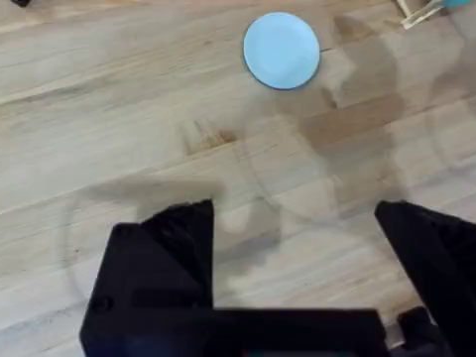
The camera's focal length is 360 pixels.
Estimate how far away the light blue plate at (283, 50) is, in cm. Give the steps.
Actual size ~ 11.7 cm
Opposite edges: (243, 51), (320, 51)
Apparent size = 320 - 243 = 77 px
Depth = focal length * actual size / apparent size = 360 * 11.7 / 77 = 54.7 cm
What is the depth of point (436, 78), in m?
0.571
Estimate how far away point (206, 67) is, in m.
0.516
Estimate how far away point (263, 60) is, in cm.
52.3
